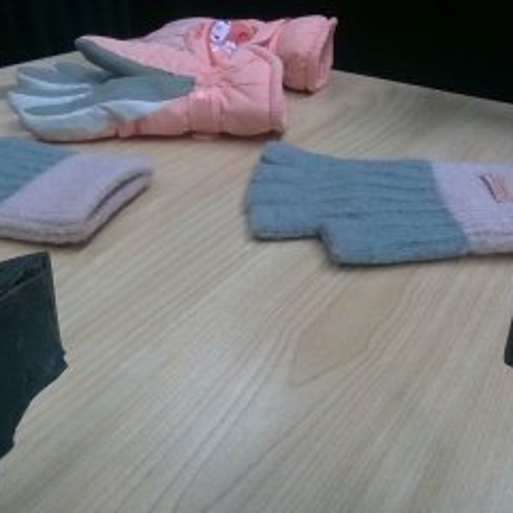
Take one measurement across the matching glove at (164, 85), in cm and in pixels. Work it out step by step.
Real span ≈ 19.9 cm
Edges: (11, 90), (280, 83)
Span in pixels = sqrt((280 - 11)^2 + (90 - 83)^2) = 269 px
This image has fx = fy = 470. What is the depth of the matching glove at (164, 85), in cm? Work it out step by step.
Distance = focal length * real span / span in pixels = 470 * 19.9 / 269 = 34.8 cm
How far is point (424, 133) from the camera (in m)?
0.350
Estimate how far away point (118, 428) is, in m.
0.147
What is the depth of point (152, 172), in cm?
27.0
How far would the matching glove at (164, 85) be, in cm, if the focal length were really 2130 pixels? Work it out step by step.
Distance = focal length * real span / span in pixels = 2130 * 19.9 / 269 = 157.6 cm
